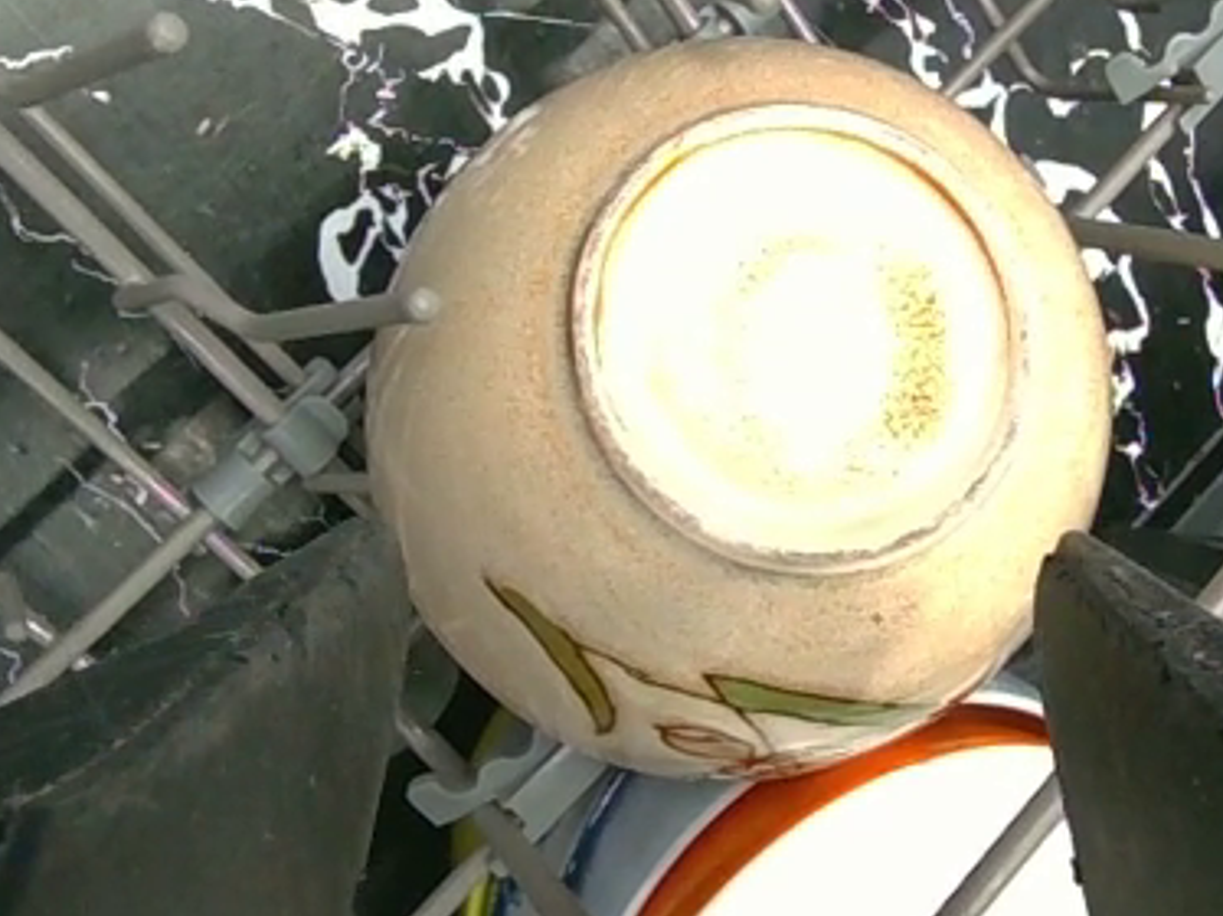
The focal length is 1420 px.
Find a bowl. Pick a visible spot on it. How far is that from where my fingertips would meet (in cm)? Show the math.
Where the fingertips would meet: at (714, 548), depth ~ 14.9 cm
Bowl: at (737, 413), depth ~ 17.2 cm
Ahead = object depth - fingertip depth = 17.2 - 14.9 = 2.3 cm
Right of the fingertips ~ 0.2 cm
Down from the fingertips ~ -1.4 cm
Straight-line distance = sqrt(ahead**2 + right**2 + down**2) = sqrt(2.3**2 + 0.2**2 + (-1.4)**2) = 2.7 cm
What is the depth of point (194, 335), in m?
0.257
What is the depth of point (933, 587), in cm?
17.8
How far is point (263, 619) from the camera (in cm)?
10.9
